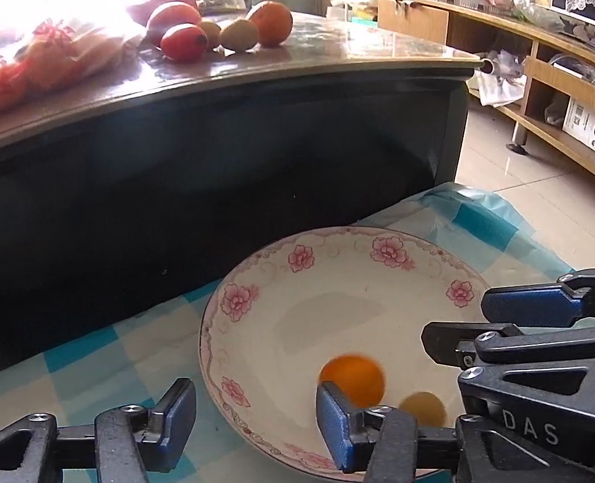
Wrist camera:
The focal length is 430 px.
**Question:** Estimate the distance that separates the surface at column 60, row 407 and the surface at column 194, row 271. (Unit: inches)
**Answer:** About 5.0 inches, straight-line.

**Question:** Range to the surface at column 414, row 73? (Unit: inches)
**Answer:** Maybe 11.0 inches.

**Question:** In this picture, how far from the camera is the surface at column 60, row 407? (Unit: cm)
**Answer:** 20.6 centimeters.

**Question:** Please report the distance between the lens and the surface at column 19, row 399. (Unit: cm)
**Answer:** The camera is 20.7 centimeters from the surface at column 19, row 399.

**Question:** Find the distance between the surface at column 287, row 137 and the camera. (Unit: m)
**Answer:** I'd estimate 0.267 meters.

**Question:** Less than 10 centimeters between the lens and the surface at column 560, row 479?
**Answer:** yes

